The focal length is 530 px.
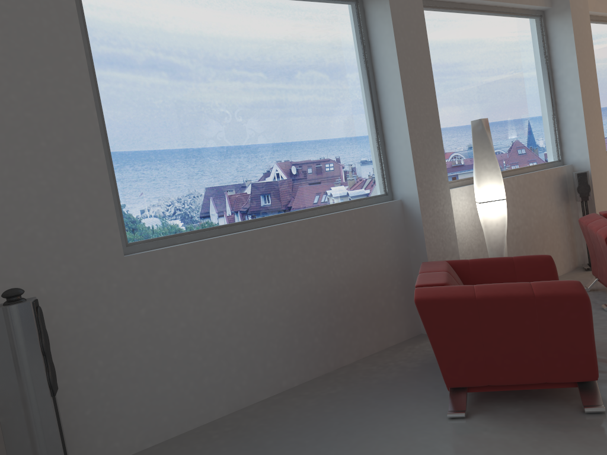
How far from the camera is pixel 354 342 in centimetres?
422

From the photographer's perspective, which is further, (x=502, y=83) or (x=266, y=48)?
(x=502, y=83)

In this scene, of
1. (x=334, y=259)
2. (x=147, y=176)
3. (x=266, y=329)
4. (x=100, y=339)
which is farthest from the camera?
(x=334, y=259)

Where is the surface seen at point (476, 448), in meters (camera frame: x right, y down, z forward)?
(0.87, 1.11, 2.65)

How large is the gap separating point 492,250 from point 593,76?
289 cm

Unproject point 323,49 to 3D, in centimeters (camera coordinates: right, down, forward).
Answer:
(17, -146, 430)

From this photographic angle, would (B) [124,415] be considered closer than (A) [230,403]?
Yes

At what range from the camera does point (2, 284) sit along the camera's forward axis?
2862 millimetres

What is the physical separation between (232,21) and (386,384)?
111 inches

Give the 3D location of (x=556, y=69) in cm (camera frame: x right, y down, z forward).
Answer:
(292, -183, 606)

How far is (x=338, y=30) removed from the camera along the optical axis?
4.40 m

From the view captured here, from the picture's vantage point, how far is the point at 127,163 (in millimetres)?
3387

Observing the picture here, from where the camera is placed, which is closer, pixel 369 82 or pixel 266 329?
pixel 266 329

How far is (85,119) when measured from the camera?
123 inches

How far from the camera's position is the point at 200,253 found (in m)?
3.51

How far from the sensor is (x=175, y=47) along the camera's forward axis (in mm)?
3592

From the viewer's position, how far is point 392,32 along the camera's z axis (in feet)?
14.1

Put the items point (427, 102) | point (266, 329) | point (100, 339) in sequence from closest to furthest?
point (100, 339) → point (266, 329) → point (427, 102)

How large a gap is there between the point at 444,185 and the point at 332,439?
2481 mm

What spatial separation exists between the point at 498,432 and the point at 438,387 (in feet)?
2.30

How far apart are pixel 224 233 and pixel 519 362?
81.2 inches

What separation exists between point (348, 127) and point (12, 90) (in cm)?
250

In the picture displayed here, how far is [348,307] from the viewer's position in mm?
4199
